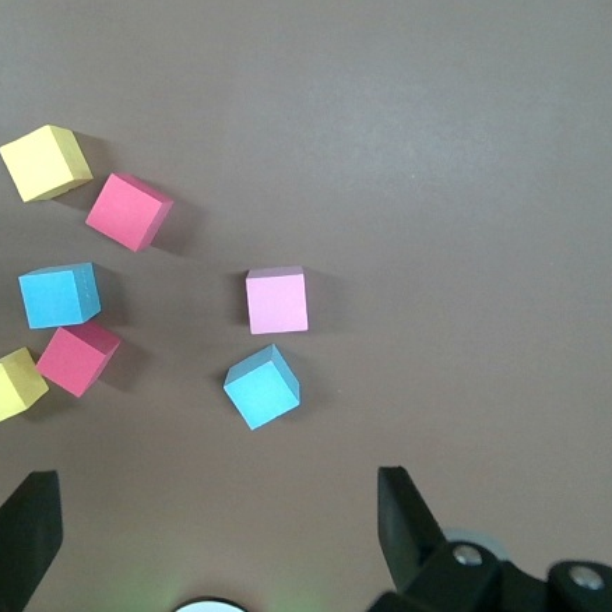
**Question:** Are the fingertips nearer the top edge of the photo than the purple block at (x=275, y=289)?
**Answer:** No.

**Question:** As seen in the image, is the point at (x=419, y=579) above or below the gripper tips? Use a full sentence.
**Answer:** The point at (x=419, y=579) appears below the gripper tips in the image.

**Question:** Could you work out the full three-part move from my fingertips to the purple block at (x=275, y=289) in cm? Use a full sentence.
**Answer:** Relative to the jaws and in their own frame, the purple block at (x=275, y=289) is 3.5 centimeters right, 0.3 centimeters up and 39.4 centimeters forward.

